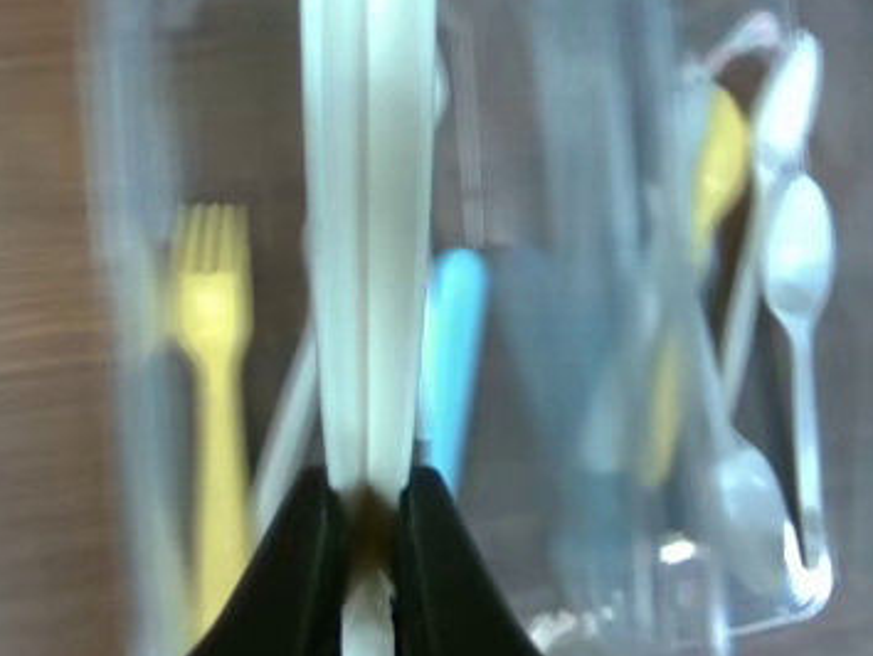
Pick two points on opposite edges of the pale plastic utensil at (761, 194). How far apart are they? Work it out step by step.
True span: about 13.7 cm
Opposite edges: (720, 346), (806, 32)
Span in the image = sqrt((806 - 720)^2 + (346 - 32)^2) = 326 px
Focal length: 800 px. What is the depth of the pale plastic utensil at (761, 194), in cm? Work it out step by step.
Distance from the camera = focal length * true span / span in the image = 800 * 13.7 / 326 = 33.6 cm
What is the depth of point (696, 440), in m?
0.325
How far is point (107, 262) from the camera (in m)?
0.280
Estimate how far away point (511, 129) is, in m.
0.309
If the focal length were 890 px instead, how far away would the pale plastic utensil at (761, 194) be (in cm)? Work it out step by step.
Distance from the camera = focal length * true span / span in the image = 890 * 13.7 / 326 = 37.4 cm
